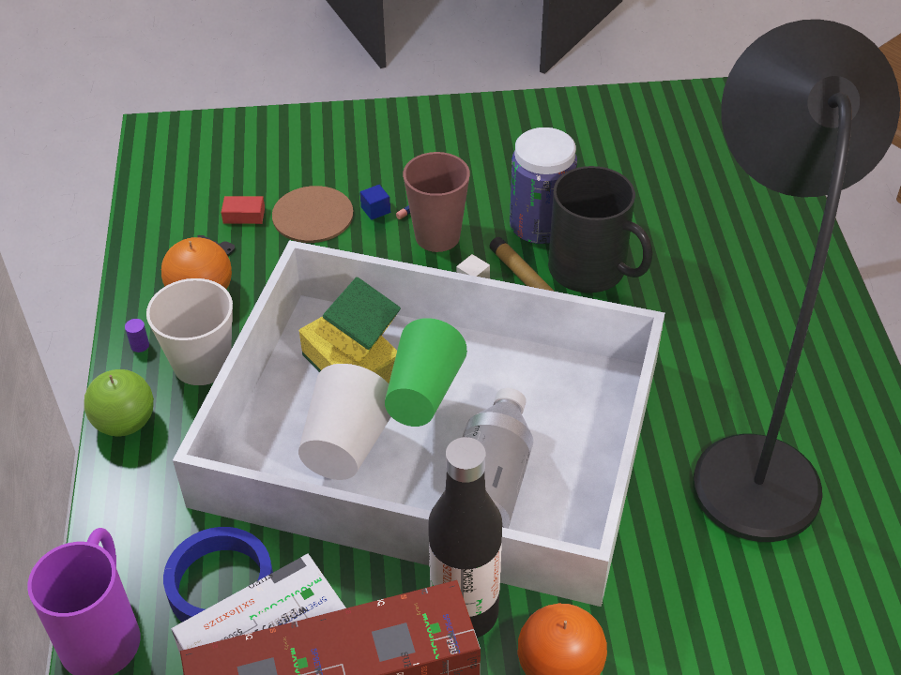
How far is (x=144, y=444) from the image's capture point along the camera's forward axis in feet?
4.08

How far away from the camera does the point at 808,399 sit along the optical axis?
4.185ft

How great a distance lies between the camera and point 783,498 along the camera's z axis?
1.17 m

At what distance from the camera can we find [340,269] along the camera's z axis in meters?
1.33

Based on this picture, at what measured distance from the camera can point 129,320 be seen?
1.31 m

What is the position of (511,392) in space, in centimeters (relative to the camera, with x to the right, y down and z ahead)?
(6.0, 5.3, 121.8)

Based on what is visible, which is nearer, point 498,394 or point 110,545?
point 110,545

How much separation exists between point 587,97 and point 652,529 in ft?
2.16

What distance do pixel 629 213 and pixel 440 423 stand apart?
0.30 m

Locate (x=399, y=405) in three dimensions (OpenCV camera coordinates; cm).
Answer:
(-4.8, 6.4, 117.3)

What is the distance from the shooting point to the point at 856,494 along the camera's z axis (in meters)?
1.20

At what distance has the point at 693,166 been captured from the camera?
1522 mm

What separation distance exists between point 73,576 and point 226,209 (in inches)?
20.44

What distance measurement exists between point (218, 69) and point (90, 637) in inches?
79.16

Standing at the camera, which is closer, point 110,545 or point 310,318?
point 110,545

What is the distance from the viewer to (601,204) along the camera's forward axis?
4.564ft

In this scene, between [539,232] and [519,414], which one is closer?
[519,414]

